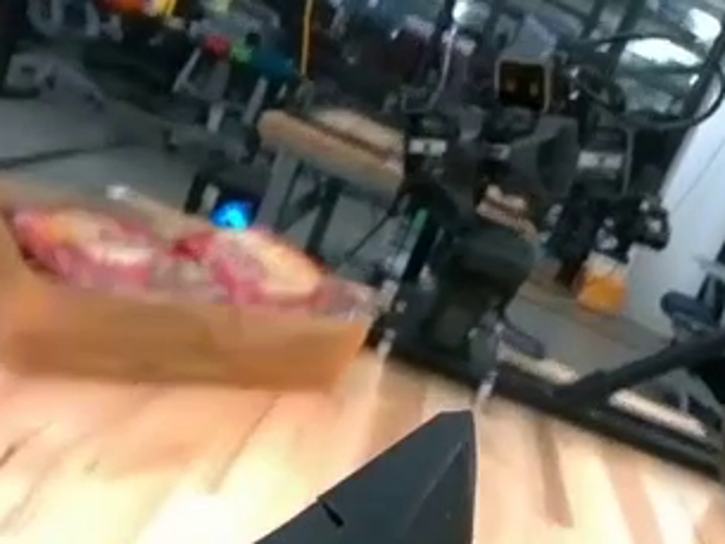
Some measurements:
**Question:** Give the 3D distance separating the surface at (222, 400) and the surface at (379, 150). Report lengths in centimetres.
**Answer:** around 148.9cm

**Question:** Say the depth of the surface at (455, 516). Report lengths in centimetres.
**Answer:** around 8.9cm

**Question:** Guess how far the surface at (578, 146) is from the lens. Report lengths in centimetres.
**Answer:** around 67.4cm

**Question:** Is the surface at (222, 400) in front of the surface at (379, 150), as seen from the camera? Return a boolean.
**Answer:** true

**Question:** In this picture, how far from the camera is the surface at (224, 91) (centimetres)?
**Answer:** around 377.5cm

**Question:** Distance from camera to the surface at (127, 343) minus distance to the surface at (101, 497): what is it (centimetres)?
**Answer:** around 11.4cm

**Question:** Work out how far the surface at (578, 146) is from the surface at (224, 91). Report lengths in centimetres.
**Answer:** around 327.8cm

